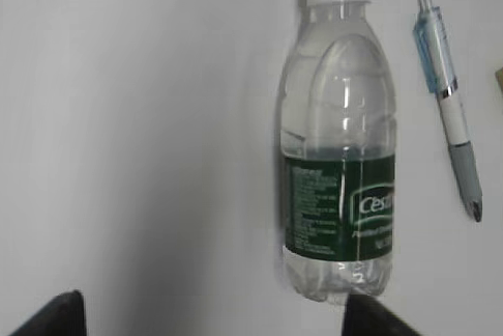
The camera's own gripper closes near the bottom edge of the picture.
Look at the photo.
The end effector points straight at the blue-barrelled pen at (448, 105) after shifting 143 millimetres right and 13 millimetres up.
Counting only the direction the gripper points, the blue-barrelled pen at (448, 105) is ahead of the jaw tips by 203 millimetres.
